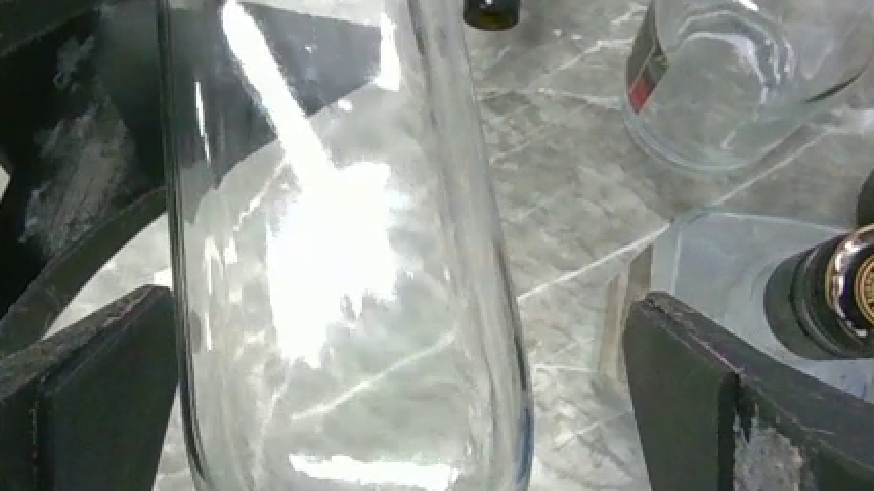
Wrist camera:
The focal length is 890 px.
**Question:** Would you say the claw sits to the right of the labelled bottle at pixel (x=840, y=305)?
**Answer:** no

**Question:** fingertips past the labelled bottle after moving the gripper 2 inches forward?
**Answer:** yes

